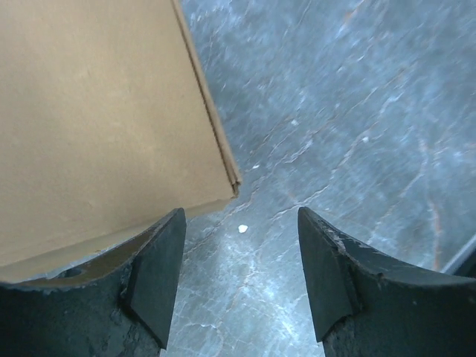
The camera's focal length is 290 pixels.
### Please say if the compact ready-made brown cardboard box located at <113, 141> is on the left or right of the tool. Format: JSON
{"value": "left"}

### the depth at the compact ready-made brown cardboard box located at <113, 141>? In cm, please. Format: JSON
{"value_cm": 16.6}

